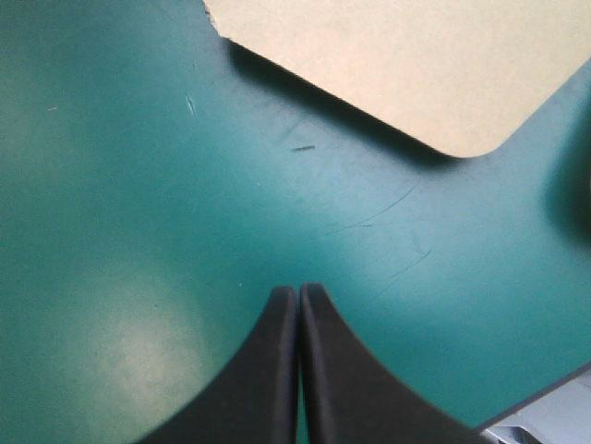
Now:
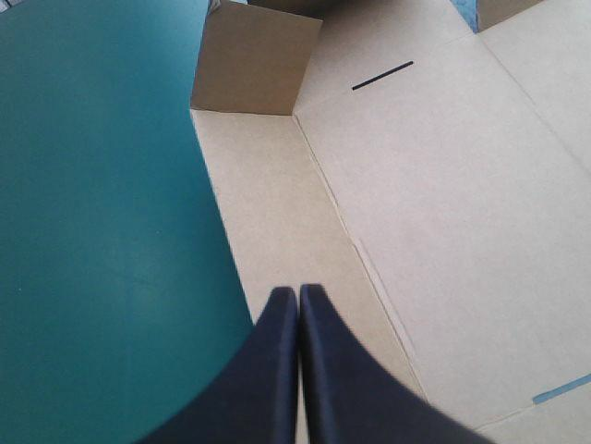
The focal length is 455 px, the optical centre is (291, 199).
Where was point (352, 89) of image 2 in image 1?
out of view
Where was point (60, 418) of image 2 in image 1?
out of view
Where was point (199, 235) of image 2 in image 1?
out of view
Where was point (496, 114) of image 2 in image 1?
out of view
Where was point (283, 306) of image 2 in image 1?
on the gripper
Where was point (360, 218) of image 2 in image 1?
out of view
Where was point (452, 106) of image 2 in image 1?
out of view
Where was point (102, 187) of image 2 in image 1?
out of view
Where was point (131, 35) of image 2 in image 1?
out of view
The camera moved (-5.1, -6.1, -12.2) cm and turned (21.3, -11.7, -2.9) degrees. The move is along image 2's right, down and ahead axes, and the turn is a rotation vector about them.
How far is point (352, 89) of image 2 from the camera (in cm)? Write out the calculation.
Same point in image 1: out of view, so can't triangulate
Estimated depth ≈ 41.0 cm
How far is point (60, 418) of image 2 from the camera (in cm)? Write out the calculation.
Same point in image 1: out of view, so can't triangulate
Estimated depth ≈ 34.4 cm
